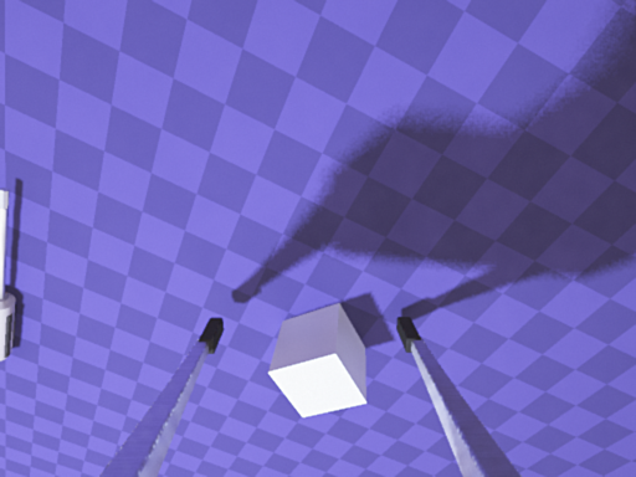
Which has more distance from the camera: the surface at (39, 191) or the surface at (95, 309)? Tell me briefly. The more distant is the surface at (95, 309).
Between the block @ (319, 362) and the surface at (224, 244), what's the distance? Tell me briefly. The distance is about 7.1 cm.
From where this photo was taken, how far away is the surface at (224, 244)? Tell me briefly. Approximately 16.9 cm.
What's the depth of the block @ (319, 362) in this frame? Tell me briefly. It's 15.3 cm away.
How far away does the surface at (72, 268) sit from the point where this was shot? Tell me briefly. Close to 18.6 cm.
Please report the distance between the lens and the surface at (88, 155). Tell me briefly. 15.3 cm, roughly.
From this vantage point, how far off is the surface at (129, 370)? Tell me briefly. About 22.3 cm from the camera.
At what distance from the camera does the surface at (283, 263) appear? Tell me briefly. The camera is 17.1 cm from the surface at (283, 263).
